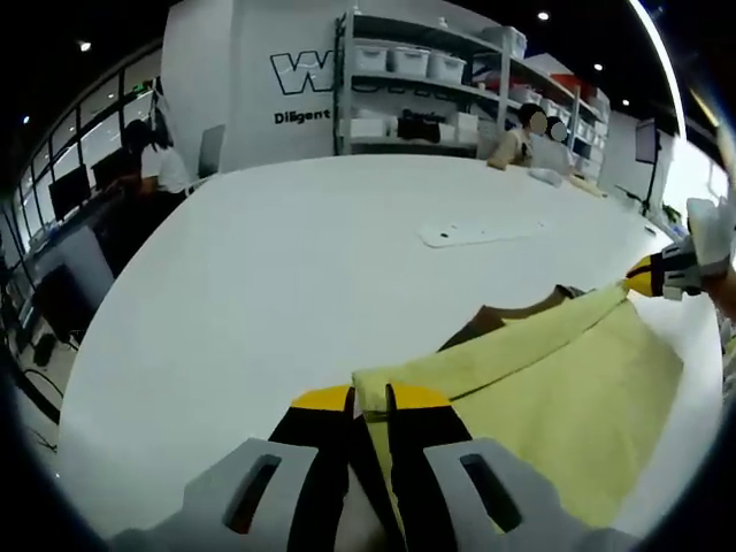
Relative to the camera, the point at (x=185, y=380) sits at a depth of 12.9 cm.
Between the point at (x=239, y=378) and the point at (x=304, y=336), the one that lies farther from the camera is the point at (x=304, y=336).
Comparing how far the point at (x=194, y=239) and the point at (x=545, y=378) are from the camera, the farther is the point at (x=194, y=239).
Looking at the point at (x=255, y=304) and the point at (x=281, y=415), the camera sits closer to the point at (x=281, y=415).
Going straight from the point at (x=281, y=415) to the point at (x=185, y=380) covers 8.4 cm.
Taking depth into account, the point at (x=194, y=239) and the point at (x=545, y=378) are 44.2 cm apart.
